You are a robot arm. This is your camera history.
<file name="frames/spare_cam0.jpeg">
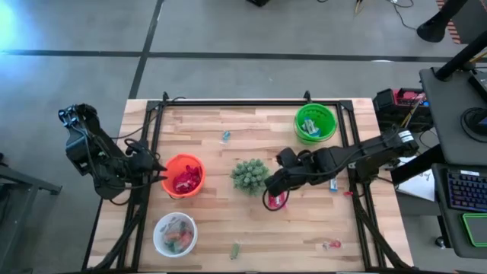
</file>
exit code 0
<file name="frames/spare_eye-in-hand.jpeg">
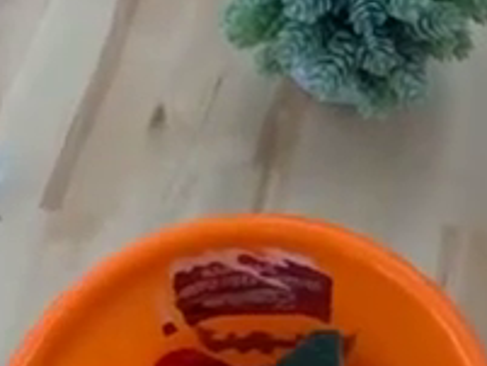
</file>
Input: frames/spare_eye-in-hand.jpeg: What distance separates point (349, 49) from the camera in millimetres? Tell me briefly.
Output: About 368 mm from the camera.
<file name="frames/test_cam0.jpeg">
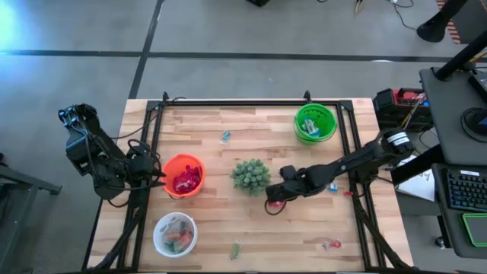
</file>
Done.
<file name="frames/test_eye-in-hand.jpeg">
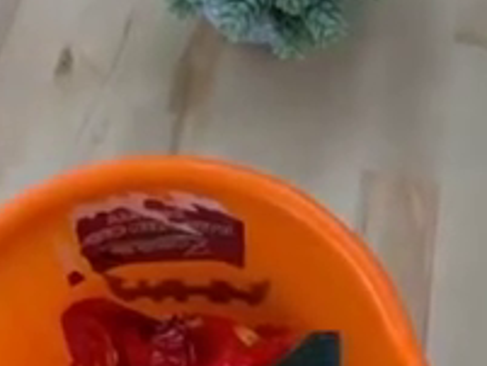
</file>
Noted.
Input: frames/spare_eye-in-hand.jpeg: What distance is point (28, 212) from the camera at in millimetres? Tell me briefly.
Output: 448 mm from the camera.
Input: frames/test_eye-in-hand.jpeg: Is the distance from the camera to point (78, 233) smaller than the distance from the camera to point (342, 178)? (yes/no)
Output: Yes
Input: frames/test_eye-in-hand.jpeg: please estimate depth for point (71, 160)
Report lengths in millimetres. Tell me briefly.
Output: Around 430 mm.
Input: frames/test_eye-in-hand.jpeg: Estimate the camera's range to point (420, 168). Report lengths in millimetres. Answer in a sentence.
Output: It's 421 mm away.
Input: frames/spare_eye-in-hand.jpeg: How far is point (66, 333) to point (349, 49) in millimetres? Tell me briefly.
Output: Looks like 183 mm.
